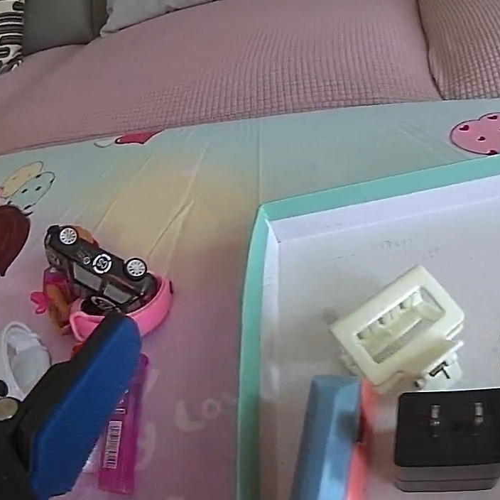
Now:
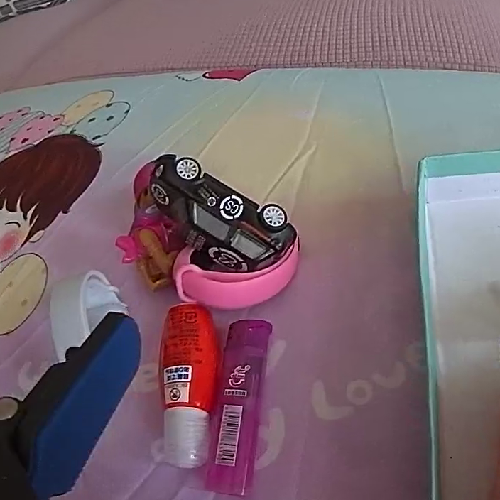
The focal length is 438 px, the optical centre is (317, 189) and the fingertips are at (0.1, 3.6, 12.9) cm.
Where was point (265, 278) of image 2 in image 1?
[137, 318]
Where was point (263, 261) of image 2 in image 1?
[131, 305]
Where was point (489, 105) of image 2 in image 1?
[354, 140]
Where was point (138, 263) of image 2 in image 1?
[49, 313]
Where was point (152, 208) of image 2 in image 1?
[53, 268]
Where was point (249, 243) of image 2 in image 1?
[118, 292]
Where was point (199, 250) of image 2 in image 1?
[86, 299]
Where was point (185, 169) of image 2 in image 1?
[66, 236]
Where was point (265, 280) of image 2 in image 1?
[137, 320]
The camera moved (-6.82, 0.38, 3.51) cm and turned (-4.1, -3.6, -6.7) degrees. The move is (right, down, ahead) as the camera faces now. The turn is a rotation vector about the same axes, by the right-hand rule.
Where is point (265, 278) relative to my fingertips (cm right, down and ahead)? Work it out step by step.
Match in image 1: (137, 318)
Lens distortion: too large to triangulate
Depth: about 18.9 cm
Right of the camera = (x - centre x) * depth / focal length = (265 - 317) * 18.9 / 438 = -2.2 cm
Down from the camera = (y - centre y) * depth / focal length = (278 - 189) * 18.9 / 438 = 3.8 cm
From the fingertips = (right, down, depth) - fingertips = (-2.2, 3.8, 18.9) - (0.1, 3.6, 12.9) = (-2.3, 0.2, 6.0) cm
Between the fingers? no
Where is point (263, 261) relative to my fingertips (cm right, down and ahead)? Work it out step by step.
Match in image 1: (131, 305)
Lens distortion: too large to triangulate
Depth: about 18.7 cm
Right of the camera = (x - centre x) * depth / focal length = (263 - 317) * 18.7 / 438 = -2.3 cm
Down from the camera = (y - centre y) * depth / focal length = (261 - 189) * 18.7 / 438 = 3.1 cm
From the fingertips = (right, down, depth) - fingertips = (-2.3, 3.1, 18.7) - (0.1, 3.6, 12.9) = (-2.4, -0.5, 5.8) cm
Between the fingers? no
